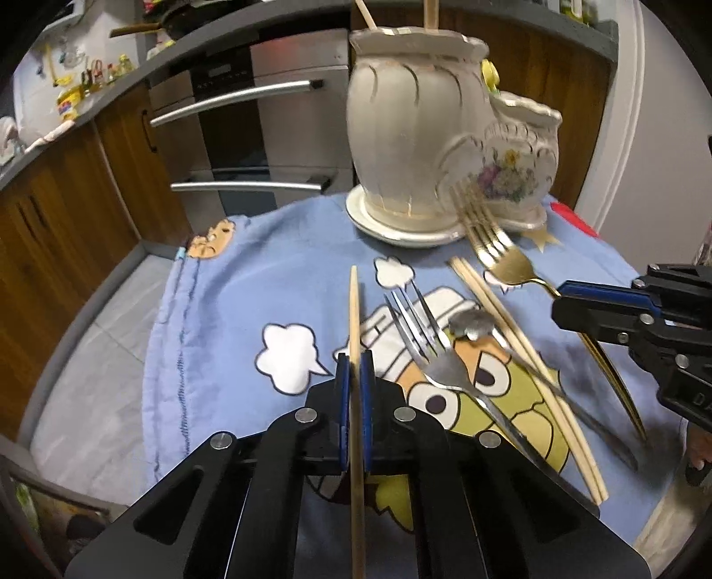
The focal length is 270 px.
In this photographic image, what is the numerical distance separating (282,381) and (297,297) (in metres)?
0.06

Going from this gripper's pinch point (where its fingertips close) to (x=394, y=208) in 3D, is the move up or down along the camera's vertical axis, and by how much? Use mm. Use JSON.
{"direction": "up", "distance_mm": 91}

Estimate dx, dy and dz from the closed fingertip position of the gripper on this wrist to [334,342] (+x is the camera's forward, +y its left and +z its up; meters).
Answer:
(0.018, 0.012, 0.008)

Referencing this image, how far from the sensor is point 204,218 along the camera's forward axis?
28.74 inches

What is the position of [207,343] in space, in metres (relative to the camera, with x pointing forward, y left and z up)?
(0.142, 0.088, -0.029)

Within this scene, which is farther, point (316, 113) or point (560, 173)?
point (316, 113)

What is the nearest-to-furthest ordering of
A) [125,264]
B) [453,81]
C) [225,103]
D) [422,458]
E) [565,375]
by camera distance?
[422,458], [453,81], [565,375], [225,103], [125,264]

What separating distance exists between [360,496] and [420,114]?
17.6cm

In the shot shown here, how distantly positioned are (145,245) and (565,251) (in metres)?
1.43

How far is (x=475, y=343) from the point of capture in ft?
0.48

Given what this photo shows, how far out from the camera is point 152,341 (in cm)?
14.2

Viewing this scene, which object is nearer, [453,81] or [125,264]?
[453,81]

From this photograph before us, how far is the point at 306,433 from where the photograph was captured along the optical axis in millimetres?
72

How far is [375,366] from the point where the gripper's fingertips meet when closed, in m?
0.01

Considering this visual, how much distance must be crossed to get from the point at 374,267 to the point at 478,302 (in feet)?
0.24

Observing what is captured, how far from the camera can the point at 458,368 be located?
0.14m

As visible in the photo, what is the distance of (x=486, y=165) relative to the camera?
0.484 feet

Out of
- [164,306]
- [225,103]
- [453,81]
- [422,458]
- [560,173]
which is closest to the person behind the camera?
[422,458]

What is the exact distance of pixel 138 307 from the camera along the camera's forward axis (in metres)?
0.83

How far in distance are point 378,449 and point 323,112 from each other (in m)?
0.52

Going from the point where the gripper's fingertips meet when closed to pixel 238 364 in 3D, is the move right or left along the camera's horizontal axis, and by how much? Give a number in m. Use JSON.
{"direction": "left", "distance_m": 0.064}

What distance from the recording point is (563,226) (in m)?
0.22

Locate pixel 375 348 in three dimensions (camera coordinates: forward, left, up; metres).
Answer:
(0.146, -0.010, -0.029)

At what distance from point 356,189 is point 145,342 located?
3.001 feet

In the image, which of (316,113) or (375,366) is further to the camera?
(316,113)

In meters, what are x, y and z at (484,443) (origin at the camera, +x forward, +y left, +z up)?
(0.062, -0.035, -0.041)

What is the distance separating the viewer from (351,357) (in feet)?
0.43
